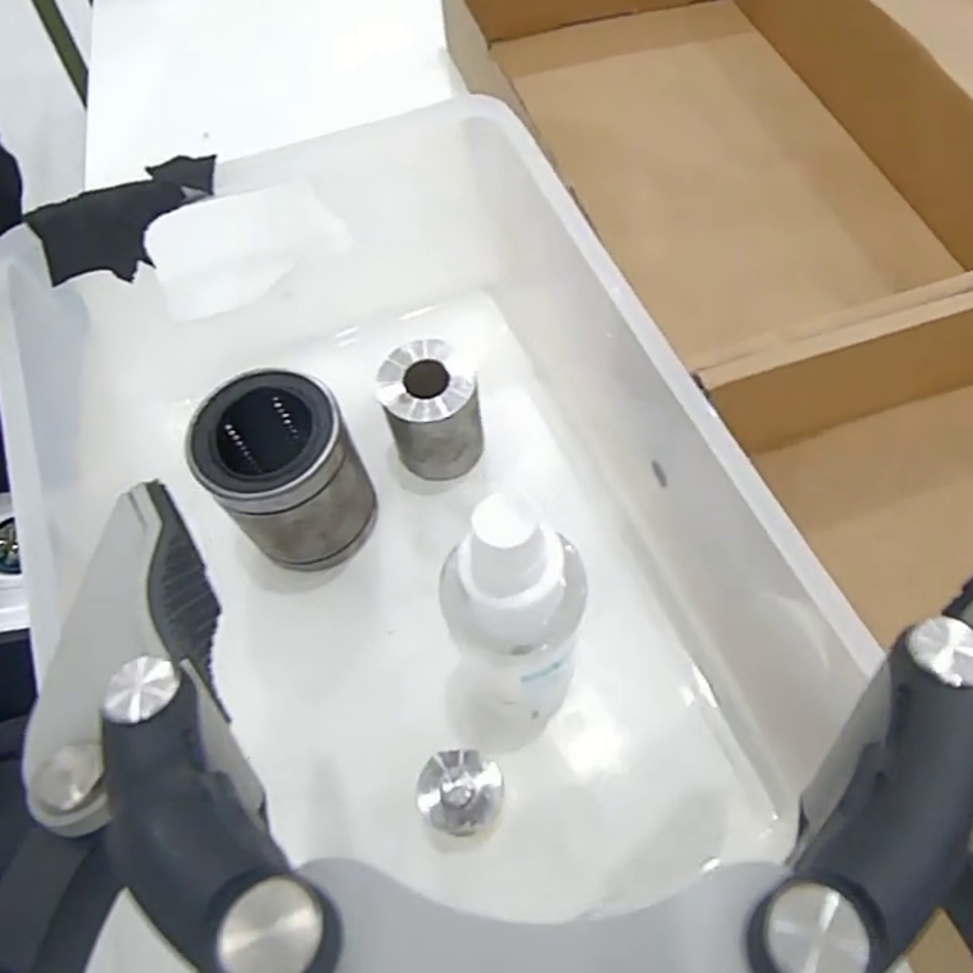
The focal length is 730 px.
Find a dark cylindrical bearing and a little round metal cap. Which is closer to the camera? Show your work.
Dark cylindrical bearing: at (283, 486), depth ≈ 23.3 cm
Little round metal cap: at (460, 791), depth ≈ 20.9 cm
Depths: 20.9 < 23.3
Answer: little round metal cap
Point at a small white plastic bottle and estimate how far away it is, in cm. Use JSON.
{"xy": [517, 607], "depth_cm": 17.1}
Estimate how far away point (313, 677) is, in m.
0.270
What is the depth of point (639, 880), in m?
0.240
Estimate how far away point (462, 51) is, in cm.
41.8
